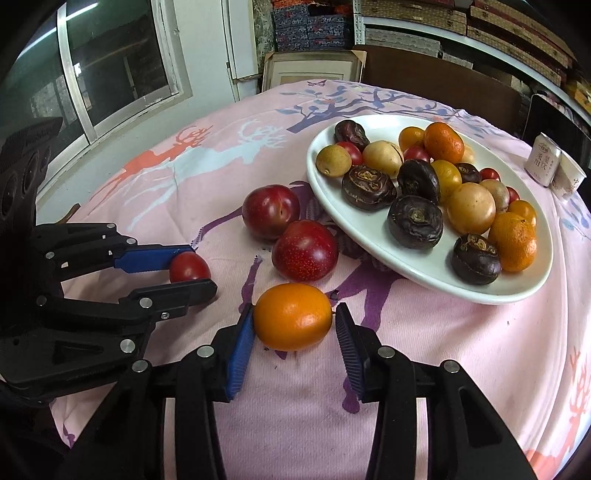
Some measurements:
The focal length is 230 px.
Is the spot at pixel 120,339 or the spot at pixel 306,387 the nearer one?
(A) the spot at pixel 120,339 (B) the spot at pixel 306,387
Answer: (A)
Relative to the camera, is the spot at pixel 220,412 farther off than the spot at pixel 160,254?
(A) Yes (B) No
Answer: (B)
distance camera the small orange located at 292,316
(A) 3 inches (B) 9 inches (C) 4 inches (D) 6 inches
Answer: (C)
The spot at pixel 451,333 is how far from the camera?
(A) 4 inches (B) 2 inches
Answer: (A)
